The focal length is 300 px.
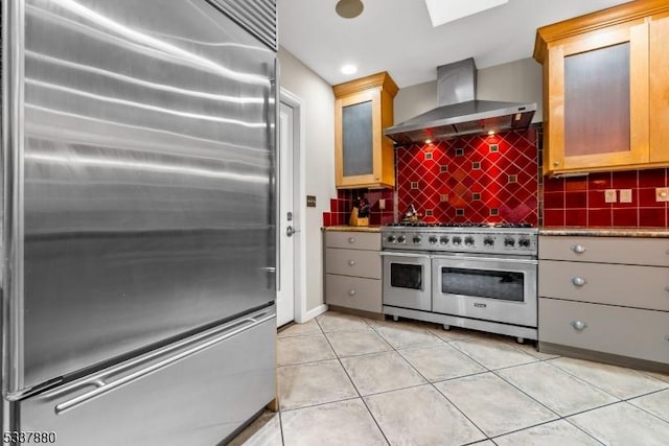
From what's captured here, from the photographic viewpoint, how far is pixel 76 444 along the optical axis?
0.77 m

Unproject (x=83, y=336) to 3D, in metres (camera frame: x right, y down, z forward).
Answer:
(-0.66, 0.30, 0.78)

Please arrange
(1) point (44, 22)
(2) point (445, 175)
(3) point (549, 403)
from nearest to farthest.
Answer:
1. (1) point (44, 22)
2. (3) point (549, 403)
3. (2) point (445, 175)

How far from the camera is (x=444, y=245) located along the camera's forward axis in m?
2.54

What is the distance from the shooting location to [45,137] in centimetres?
71

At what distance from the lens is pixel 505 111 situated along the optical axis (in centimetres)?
236

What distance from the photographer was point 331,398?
5.25 feet

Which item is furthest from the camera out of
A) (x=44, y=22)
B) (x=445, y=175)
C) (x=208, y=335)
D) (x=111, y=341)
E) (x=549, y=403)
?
(x=445, y=175)

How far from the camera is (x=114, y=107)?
837 mm

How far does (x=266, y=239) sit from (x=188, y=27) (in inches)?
34.1

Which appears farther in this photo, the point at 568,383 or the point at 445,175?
the point at 445,175

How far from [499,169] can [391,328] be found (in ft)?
6.03

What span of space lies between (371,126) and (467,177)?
3.65 ft

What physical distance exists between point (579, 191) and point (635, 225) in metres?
0.45

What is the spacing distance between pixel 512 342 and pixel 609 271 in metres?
0.84

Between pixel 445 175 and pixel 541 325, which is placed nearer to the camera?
pixel 541 325

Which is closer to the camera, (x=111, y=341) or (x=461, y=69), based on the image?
(x=111, y=341)

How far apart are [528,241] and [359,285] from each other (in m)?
1.48

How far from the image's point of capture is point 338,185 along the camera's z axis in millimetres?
3281

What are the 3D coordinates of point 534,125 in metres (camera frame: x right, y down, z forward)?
(1.84, -0.89, 2.72)

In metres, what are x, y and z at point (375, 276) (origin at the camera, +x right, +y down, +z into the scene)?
(0.40, 0.51, 2.83)

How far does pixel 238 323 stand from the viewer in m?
1.25

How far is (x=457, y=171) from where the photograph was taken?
10.0 feet
